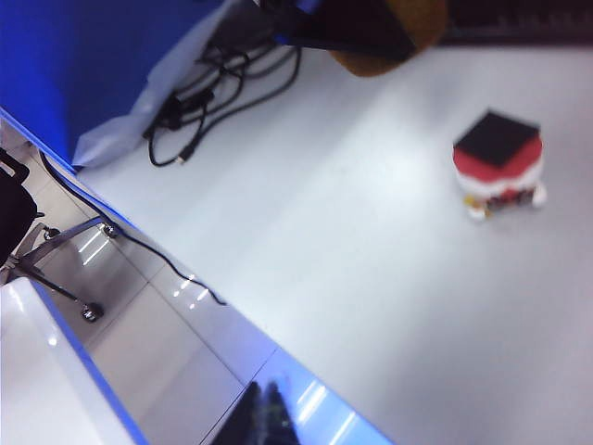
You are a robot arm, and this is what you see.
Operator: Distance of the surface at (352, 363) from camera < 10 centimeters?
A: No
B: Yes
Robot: A: No
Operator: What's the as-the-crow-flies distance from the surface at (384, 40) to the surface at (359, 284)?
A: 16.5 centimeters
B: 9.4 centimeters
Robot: A: 16.5 centimeters
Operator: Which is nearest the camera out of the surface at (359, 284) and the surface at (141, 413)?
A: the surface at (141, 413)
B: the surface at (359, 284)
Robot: B: the surface at (359, 284)
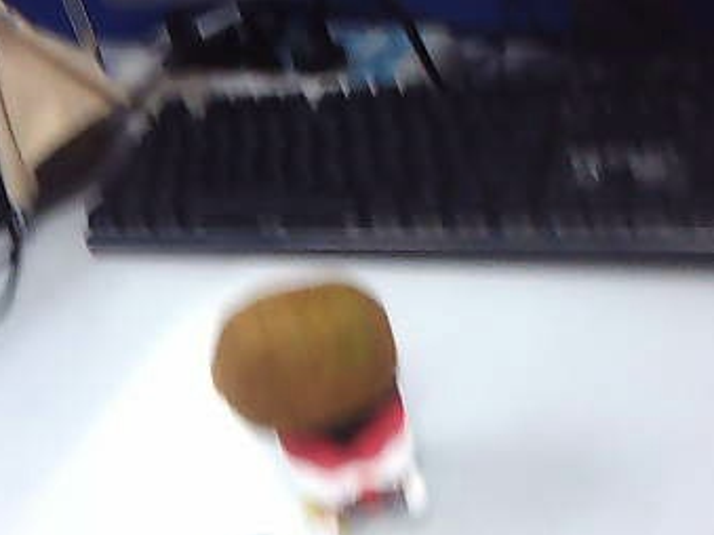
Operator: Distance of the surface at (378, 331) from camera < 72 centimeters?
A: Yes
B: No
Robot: A: Yes
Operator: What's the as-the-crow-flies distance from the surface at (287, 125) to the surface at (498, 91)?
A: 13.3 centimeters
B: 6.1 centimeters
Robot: A: 13.3 centimeters
